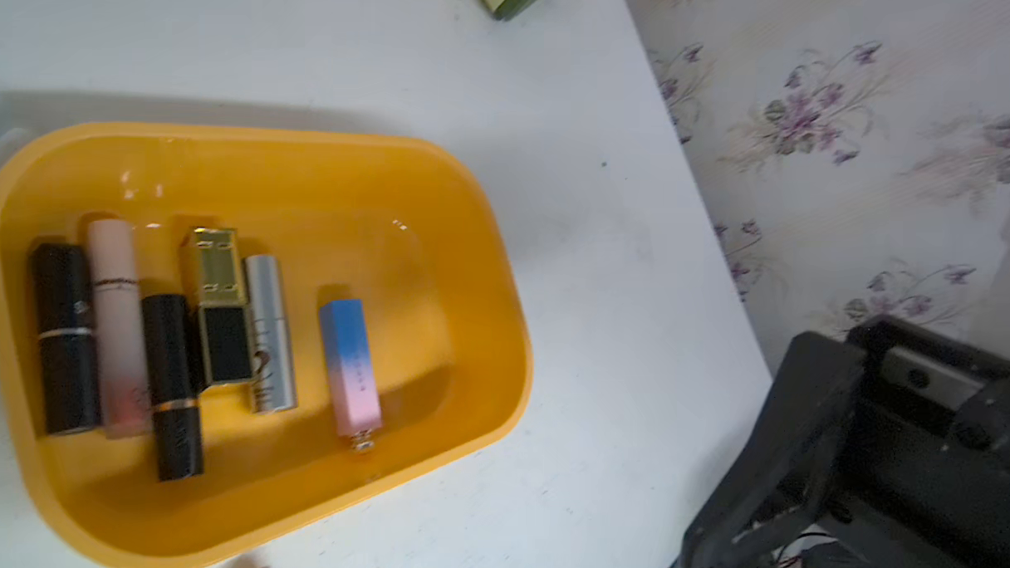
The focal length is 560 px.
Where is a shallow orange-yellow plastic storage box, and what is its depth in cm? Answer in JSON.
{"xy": [373, 221], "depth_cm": 36.2}
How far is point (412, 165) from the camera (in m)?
0.331
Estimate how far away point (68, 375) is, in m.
0.230
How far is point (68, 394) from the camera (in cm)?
22.9
